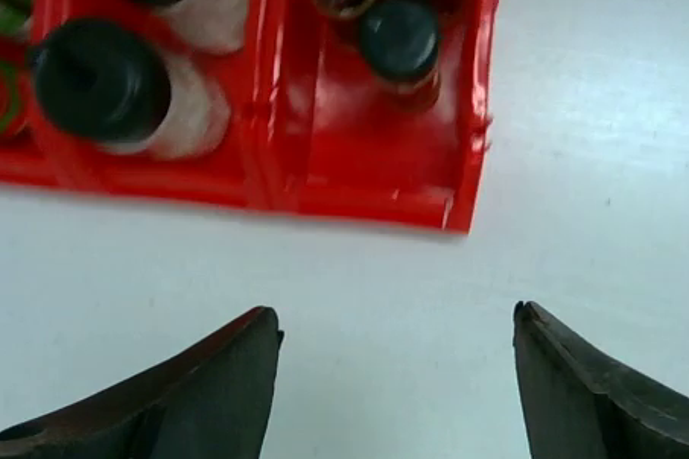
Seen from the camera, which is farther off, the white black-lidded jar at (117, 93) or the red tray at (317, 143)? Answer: the red tray
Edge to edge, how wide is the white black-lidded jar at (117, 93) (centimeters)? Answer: 5.7 centimeters
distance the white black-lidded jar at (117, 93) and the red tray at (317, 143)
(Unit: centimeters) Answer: 12.9 centimeters
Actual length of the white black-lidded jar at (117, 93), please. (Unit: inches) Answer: 4.5 inches
